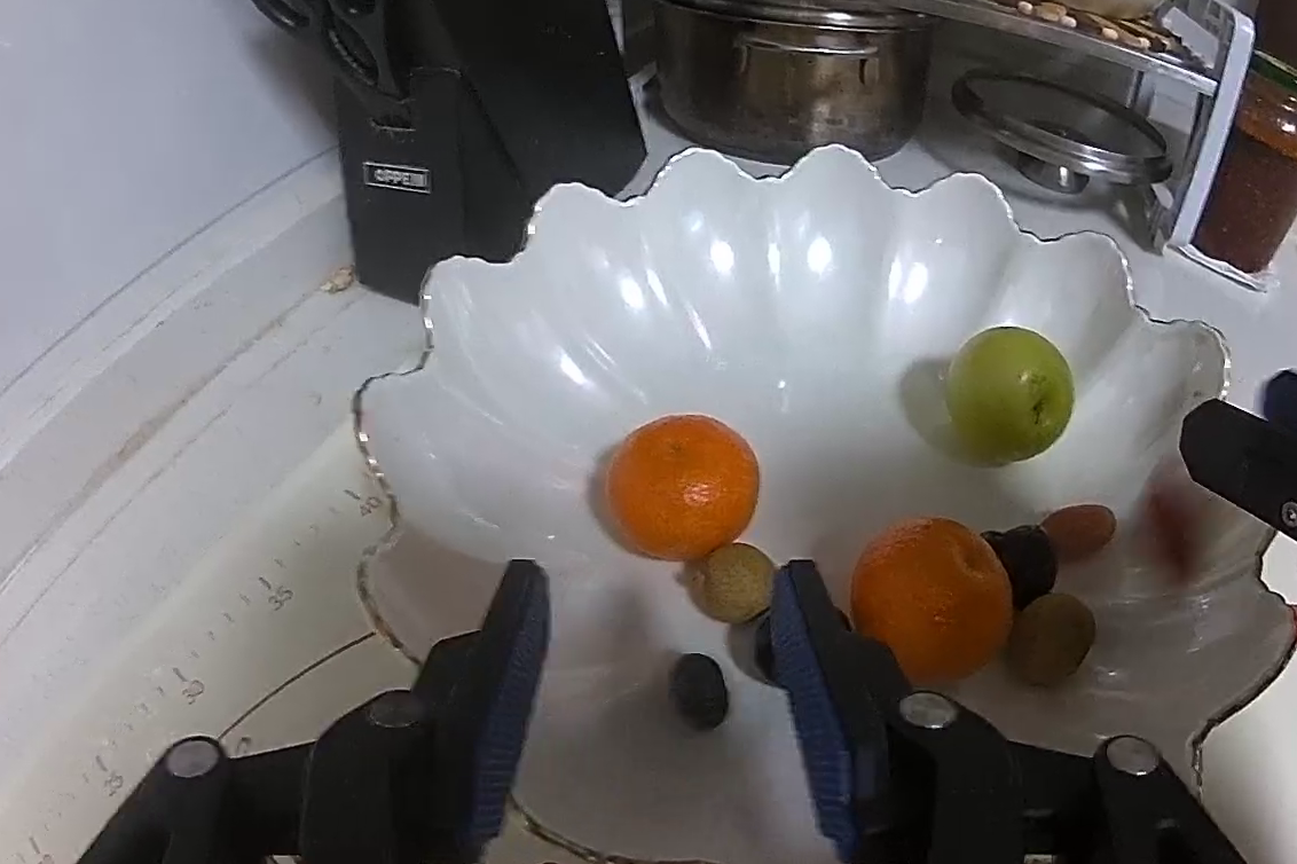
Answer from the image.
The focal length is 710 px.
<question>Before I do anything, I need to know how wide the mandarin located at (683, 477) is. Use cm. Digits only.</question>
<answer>4.6</answer>
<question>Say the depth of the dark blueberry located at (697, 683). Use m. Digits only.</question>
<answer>0.181</answer>
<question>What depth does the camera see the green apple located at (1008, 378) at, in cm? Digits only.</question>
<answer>21.9</answer>
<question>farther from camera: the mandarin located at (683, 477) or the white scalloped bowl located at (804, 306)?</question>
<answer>white scalloped bowl</answer>
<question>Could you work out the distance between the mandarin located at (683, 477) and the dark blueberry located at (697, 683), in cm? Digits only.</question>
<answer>5.9</answer>
